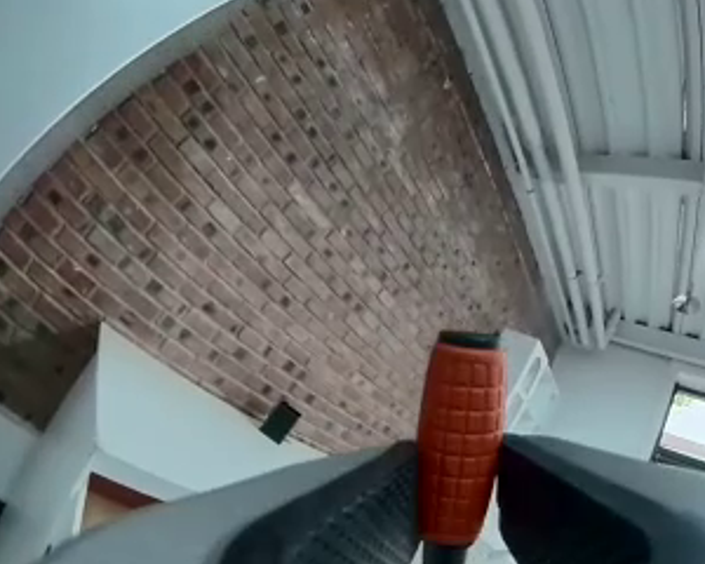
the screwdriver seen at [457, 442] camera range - 3.7 inches
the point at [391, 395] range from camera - 68.8 inches
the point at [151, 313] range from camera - 41.6 inches
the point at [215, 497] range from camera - 2.9 inches
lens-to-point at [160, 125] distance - 37.5 inches
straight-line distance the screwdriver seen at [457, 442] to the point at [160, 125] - 45.1 inches
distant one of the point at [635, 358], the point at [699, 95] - the point at [635, 358]
